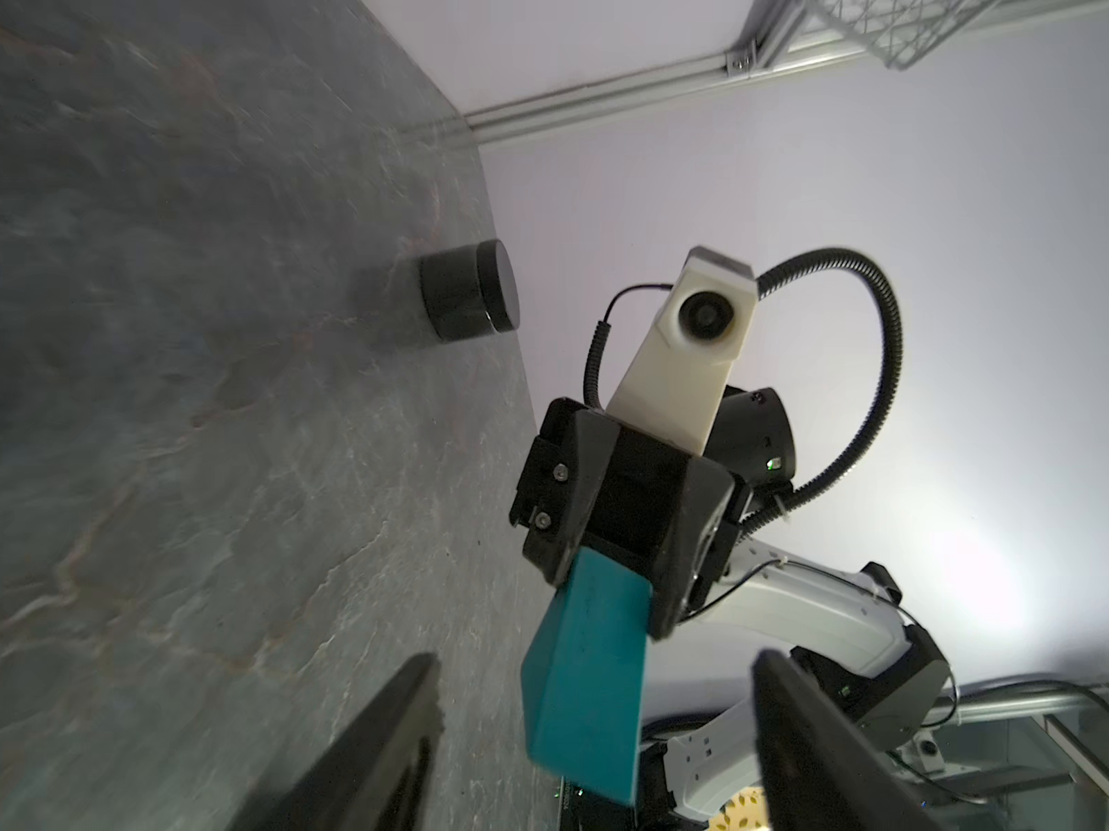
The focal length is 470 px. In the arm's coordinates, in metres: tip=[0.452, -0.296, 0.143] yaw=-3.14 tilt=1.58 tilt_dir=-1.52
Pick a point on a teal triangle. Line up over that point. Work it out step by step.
Teal triangle: pixel (583, 691)
Going straight down, the gripper lands at: (68, 772)
Offset right in the picture ≈ 0.021 m
Offset up in the picture ≈ 0.012 m
Picture right, in the arm's axes = (cos(yaw), sin(yaw)) = (cos(-3.14), sin(-3.14)) = (-1.000, -0.002)
Picture up, in the arm's axes = (-sin(yaw), cos(yaw)) = (0.002, -1.000)
Move = offset right * picture right + offset up * picture up = 0.021 * (-1.000, -0.002) + 0.012 * (0.002, -1.000) = (-0.021, -0.012) m
Goal = tip + move = (0.452, -0.296) + (-0.021, -0.012) = (0.431, -0.308) m
Distance to move = sqrt((-0.021)^2 + (-0.012)^2) = 0.024 m
Lined up to begin with (within 0.02 m)? 0.024 >= 0.02, so no
